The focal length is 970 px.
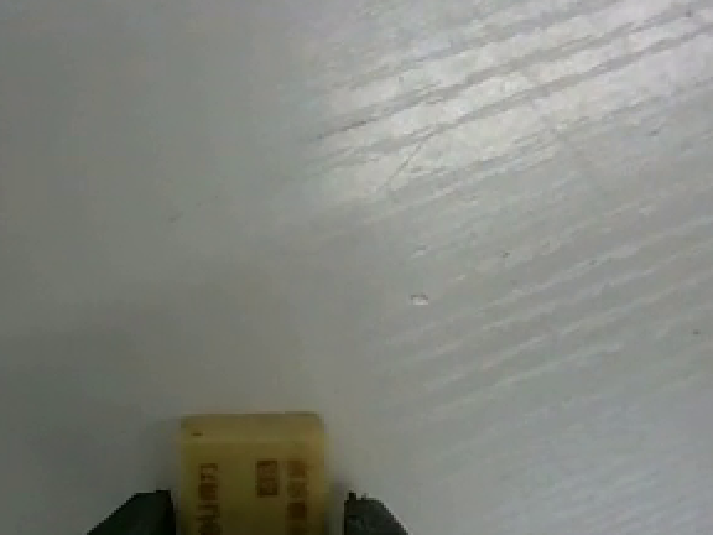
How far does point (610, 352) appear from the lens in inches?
5.92

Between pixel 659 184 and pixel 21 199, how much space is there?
0.092 meters

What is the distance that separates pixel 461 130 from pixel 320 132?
0.066 feet

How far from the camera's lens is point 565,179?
146mm

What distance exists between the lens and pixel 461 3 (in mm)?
140

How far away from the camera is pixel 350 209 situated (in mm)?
142

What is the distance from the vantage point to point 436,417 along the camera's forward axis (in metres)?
0.149

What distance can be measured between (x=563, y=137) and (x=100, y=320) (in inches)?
2.83

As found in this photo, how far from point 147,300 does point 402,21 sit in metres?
0.053

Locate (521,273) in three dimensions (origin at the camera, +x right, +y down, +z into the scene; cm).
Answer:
(2.4, 0.1, 14.7)

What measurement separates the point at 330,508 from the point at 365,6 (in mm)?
74

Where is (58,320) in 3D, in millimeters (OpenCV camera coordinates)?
(-43, 8, 139)

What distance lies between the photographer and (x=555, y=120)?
0.473 ft

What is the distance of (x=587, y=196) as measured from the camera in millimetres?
146

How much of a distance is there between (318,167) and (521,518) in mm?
64

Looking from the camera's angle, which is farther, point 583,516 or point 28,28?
point 583,516

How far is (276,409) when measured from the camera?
0.145 m

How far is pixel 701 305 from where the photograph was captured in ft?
0.496

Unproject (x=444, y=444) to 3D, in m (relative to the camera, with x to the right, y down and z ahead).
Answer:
(0.014, 0.027, 0.149)
